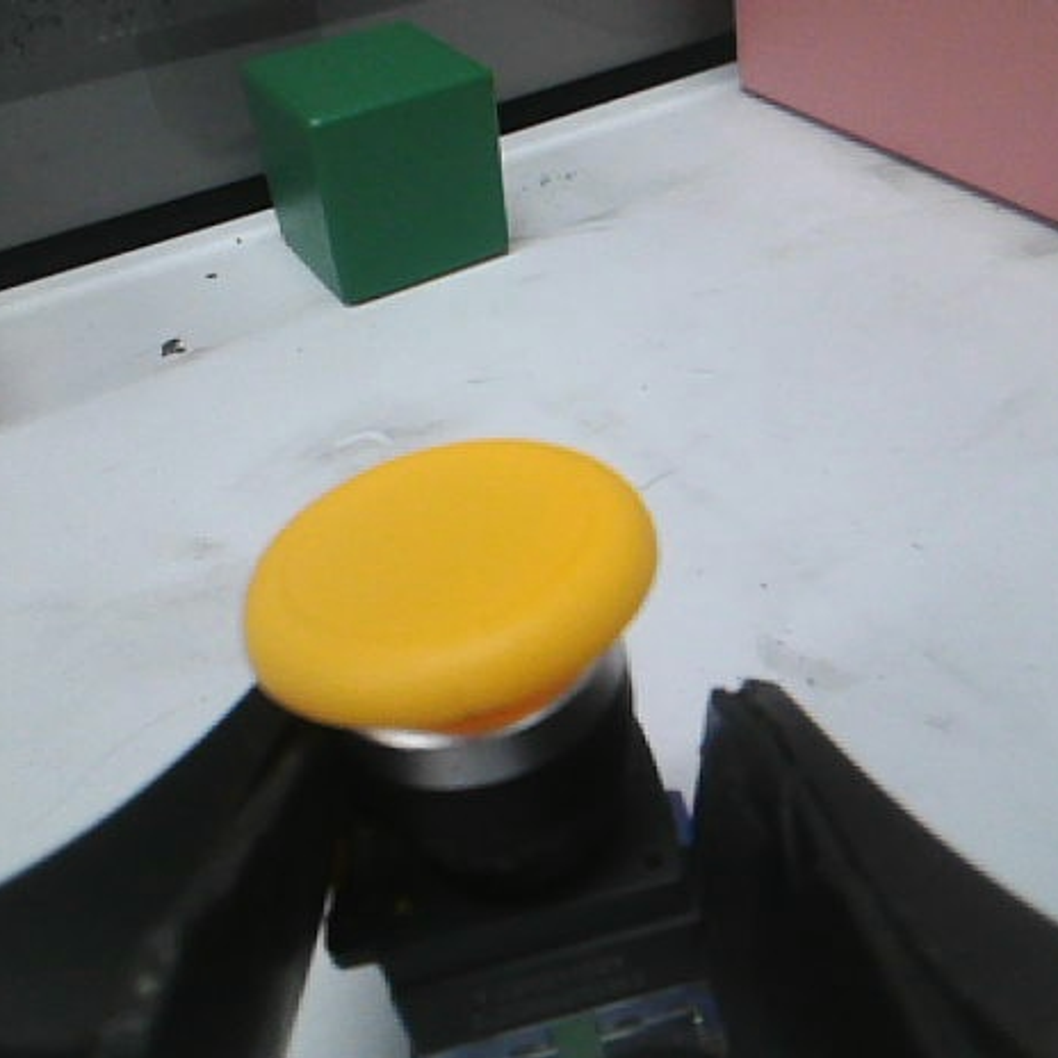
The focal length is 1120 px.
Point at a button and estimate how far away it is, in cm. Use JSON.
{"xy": [452, 587], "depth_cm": 10.0}
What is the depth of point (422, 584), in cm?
10.1
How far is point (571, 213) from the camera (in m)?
0.321
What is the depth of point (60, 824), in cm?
17.2
